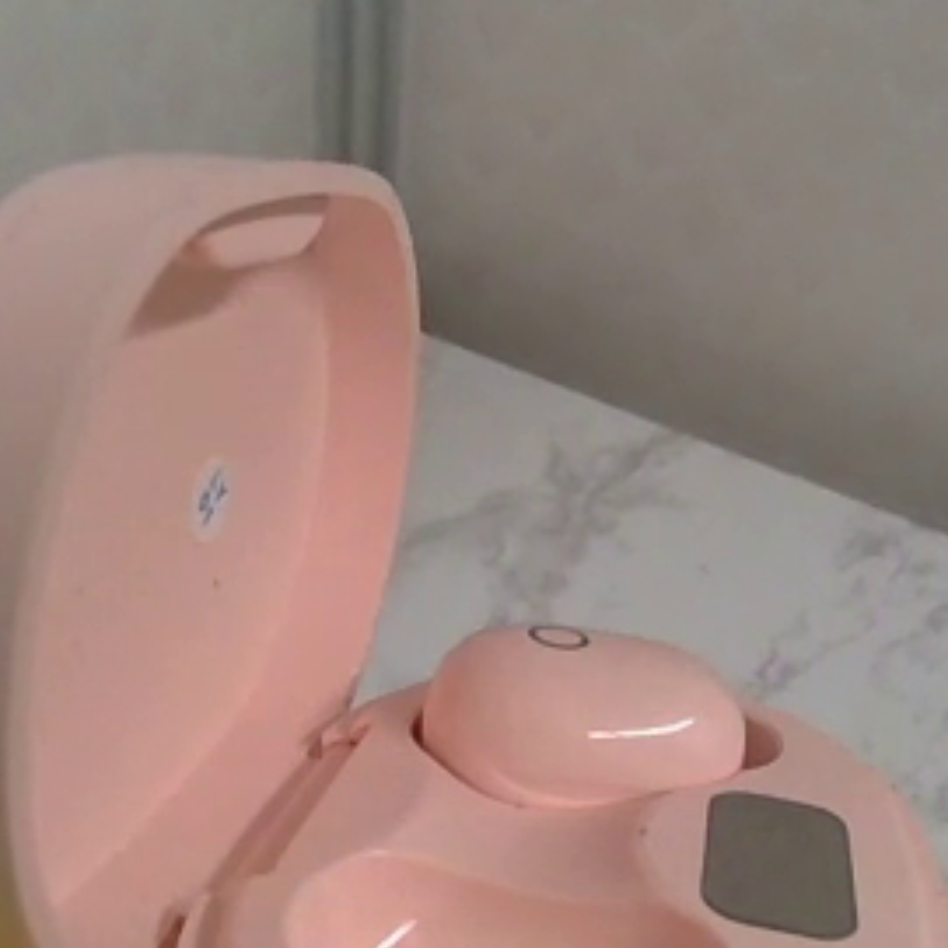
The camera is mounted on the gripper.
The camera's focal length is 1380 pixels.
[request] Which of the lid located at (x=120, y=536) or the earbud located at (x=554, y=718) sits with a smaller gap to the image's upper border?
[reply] the lid
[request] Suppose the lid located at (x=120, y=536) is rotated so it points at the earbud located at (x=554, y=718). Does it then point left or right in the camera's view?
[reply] right
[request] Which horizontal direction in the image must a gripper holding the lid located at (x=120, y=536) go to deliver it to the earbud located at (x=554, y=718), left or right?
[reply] right
